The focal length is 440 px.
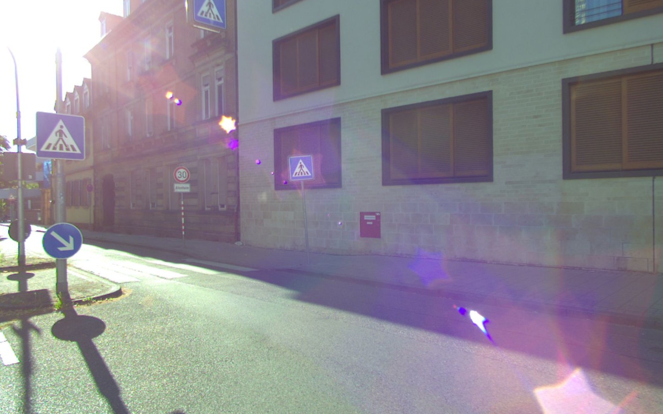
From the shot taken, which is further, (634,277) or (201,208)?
(201,208)

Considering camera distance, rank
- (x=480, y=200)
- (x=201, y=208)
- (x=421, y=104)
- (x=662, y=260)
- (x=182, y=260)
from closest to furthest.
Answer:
(x=662, y=260) → (x=480, y=200) → (x=421, y=104) → (x=182, y=260) → (x=201, y=208)

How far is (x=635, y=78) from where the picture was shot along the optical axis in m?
8.90

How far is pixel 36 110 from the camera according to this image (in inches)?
273

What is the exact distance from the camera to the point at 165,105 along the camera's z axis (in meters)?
21.4

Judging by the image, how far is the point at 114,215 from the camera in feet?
86.0

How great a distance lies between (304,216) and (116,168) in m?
17.0

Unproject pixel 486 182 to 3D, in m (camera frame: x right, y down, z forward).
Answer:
(3.62, -0.55, 10.52)

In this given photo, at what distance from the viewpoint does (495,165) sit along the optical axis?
10342 mm

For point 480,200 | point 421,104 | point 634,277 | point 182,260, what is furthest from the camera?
point 182,260

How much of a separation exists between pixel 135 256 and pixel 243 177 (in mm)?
4778

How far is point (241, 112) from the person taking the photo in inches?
644

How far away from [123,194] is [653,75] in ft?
82.2

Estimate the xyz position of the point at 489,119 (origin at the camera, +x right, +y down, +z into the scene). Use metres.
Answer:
(3.73, -2.01, 10.64)

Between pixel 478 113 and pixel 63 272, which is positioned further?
pixel 478 113

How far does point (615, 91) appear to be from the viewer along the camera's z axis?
9.14 meters

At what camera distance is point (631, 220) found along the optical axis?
29.0 feet

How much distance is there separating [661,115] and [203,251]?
41.6 ft

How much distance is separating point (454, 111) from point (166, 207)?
15496 millimetres

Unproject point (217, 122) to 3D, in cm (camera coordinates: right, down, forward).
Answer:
(-461, -332, 1762)

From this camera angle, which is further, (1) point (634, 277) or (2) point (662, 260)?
(2) point (662, 260)

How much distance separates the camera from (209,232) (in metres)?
18.2

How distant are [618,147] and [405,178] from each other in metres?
4.68
